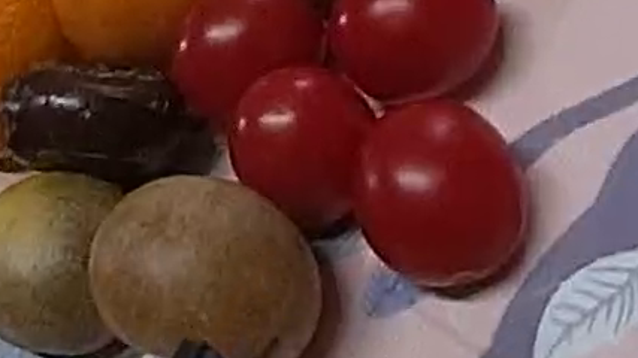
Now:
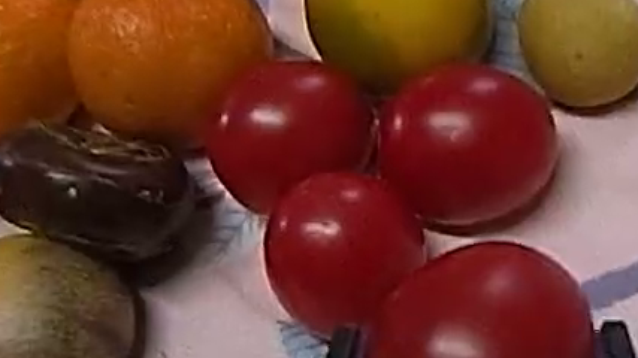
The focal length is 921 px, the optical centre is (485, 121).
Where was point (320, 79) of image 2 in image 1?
out of view
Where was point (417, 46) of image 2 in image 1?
out of view
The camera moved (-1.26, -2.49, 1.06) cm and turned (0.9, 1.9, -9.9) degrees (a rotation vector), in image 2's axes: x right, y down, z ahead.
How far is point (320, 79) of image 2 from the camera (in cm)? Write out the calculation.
Same point in image 1: out of view, so can't triangulate
Depth ≈ 17.1 cm
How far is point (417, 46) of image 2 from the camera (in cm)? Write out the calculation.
Same point in image 1: out of view, so can't triangulate
Depth ≈ 17.5 cm
